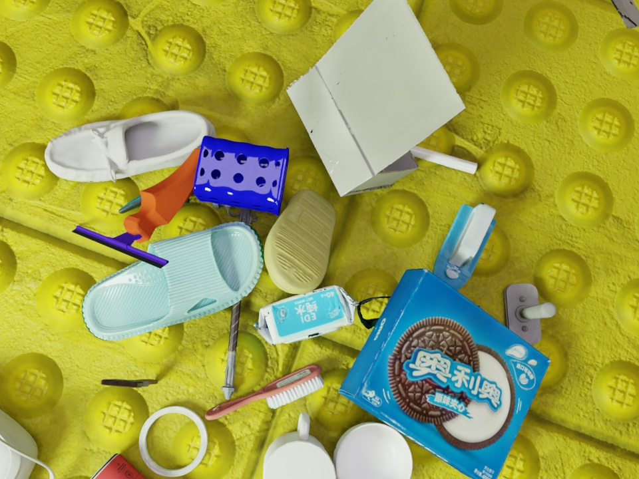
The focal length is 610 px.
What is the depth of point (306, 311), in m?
0.806
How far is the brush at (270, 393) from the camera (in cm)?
84.4
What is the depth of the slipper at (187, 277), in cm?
82.6
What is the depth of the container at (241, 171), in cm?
82.3
